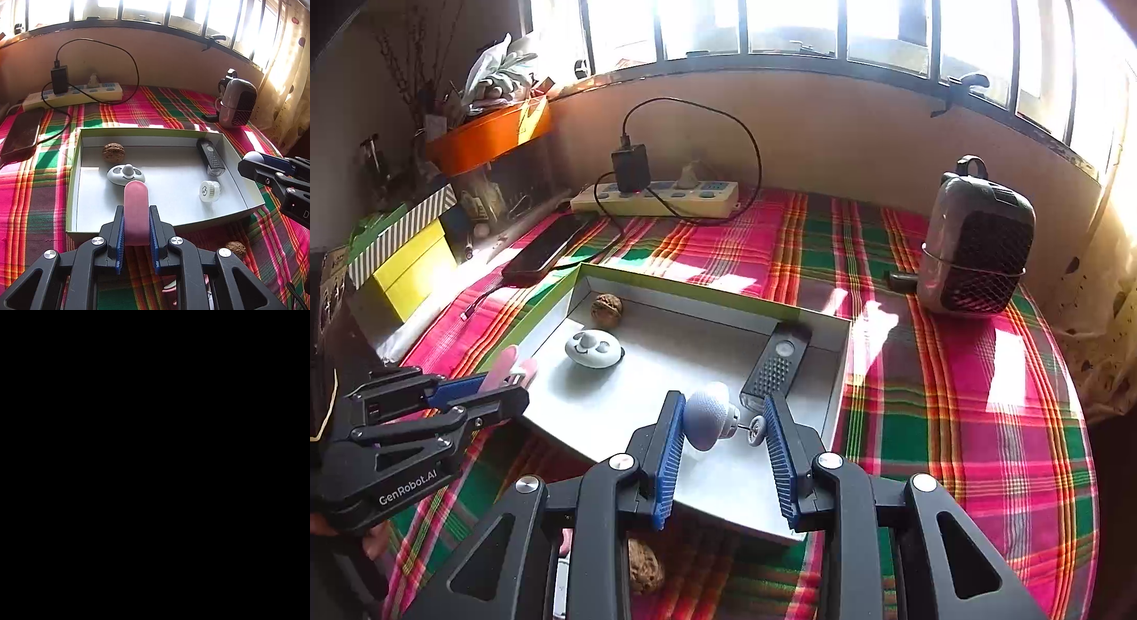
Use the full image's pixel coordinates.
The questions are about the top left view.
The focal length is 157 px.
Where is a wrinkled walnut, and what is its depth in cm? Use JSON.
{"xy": [113, 153], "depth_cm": 20.3}
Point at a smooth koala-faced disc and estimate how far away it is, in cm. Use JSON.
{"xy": [125, 174], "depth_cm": 18.0}
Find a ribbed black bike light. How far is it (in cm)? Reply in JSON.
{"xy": [210, 156], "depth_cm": 22.0}
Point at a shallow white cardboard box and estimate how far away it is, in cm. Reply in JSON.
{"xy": [250, 199], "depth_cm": 18.4}
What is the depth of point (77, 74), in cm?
38.6
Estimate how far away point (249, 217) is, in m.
0.181
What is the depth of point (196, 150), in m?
0.259
